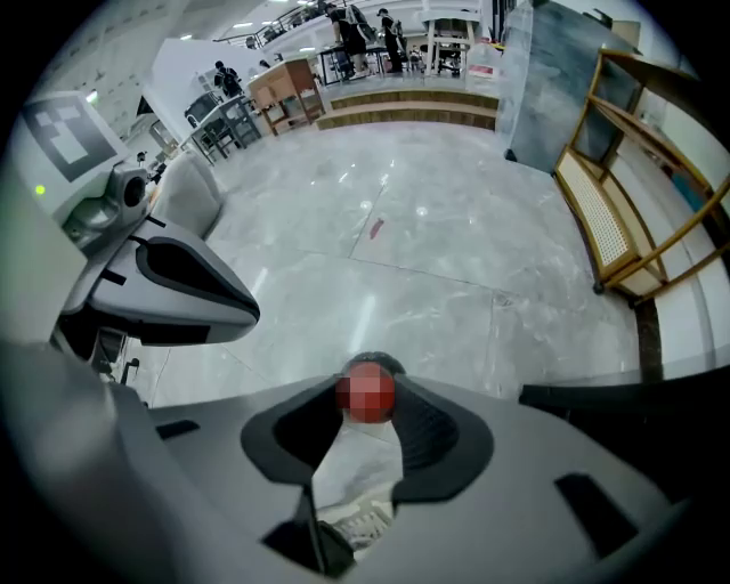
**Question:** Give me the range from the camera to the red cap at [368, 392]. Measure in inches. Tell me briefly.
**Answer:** 3.8 inches.

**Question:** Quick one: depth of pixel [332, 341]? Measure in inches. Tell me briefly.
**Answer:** Somewhere near 16.1 inches.

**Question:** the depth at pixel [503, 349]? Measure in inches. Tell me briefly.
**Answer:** It's roughly 12.6 inches from the lens.

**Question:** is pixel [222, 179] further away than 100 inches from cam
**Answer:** Nope

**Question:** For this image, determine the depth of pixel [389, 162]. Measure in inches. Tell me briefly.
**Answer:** 28.1 inches or so.

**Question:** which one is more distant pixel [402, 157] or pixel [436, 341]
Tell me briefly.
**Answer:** I'd go with pixel [402, 157].

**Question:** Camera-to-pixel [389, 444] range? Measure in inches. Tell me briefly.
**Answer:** Close to 11.5 inches.

